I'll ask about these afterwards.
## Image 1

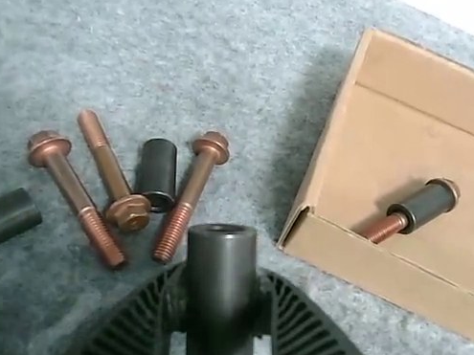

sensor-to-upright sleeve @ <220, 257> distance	11.3cm.
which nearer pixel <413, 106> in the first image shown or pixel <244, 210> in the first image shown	Pixel <244, 210> in the first image shown.
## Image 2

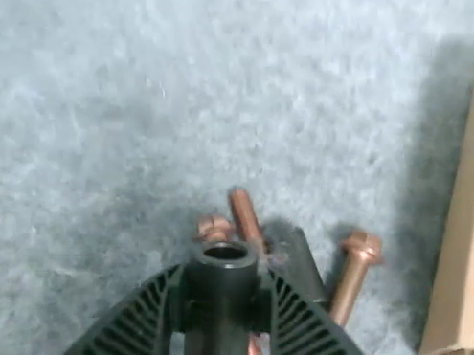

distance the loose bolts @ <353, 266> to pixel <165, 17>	17.9cm.
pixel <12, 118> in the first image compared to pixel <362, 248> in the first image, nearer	Pixel <362, 248> in the first image.
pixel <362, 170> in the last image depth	20.8cm.
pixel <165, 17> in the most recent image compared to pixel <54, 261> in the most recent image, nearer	Pixel <54, 261> in the most recent image.
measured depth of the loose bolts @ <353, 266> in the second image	17.6cm.
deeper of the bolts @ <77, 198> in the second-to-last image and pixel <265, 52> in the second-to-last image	Pixel <265, 52> in the second-to-last image.
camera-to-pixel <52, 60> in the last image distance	25.0cm.
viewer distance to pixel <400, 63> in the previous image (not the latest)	27.2cm.
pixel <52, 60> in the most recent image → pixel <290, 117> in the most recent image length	13.9cm.
